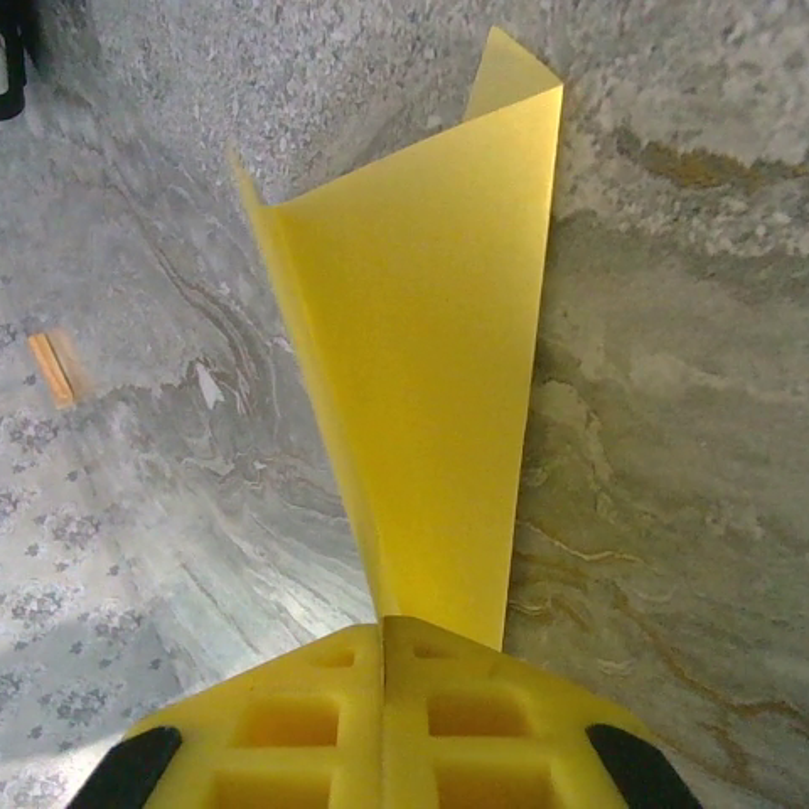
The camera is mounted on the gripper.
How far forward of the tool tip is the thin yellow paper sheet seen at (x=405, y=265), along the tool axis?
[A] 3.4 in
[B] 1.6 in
B

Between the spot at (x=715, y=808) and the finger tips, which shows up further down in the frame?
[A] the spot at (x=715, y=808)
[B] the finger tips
A

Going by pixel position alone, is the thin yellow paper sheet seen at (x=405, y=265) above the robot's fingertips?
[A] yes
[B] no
A

